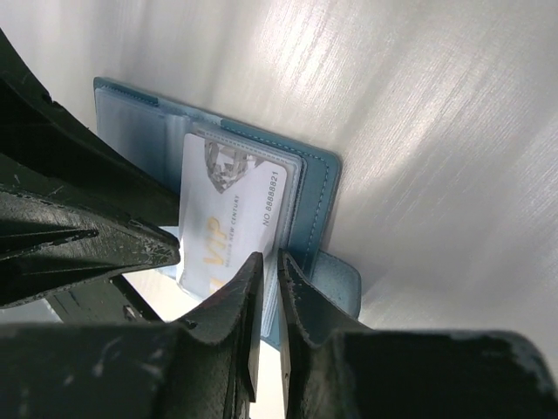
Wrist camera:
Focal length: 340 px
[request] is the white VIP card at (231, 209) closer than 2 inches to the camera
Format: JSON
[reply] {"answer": false}
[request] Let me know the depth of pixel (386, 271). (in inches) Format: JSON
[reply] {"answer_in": 5.0}
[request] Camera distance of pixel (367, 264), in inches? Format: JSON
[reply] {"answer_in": 5.2}
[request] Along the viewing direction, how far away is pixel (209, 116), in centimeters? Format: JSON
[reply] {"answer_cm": 15.2}
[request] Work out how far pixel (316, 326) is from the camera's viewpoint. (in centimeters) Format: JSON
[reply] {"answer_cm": 7.4}
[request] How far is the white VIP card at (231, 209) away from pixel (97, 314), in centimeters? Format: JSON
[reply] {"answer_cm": 21.0}
